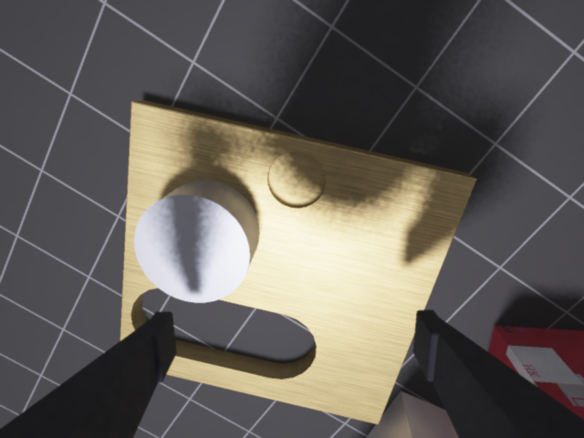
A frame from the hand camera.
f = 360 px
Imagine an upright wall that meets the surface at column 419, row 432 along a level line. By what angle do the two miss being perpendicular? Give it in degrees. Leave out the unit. 90
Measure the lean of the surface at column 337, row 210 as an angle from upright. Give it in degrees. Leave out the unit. 90
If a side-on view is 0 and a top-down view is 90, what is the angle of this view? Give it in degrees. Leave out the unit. 70
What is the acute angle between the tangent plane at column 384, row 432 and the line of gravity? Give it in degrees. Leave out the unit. 0
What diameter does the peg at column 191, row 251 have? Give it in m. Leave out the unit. 0.05
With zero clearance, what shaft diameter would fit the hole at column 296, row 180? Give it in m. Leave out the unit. 0.03
